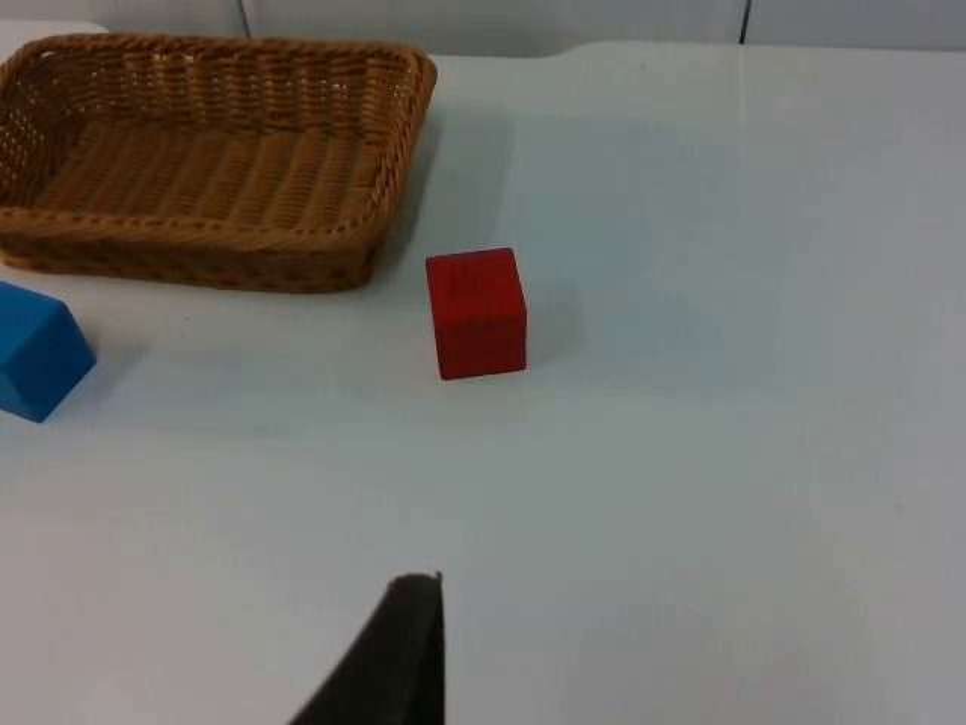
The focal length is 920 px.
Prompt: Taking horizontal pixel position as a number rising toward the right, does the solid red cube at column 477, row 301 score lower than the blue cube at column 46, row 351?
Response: no

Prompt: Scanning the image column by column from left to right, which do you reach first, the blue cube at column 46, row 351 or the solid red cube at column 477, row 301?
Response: the blue cube

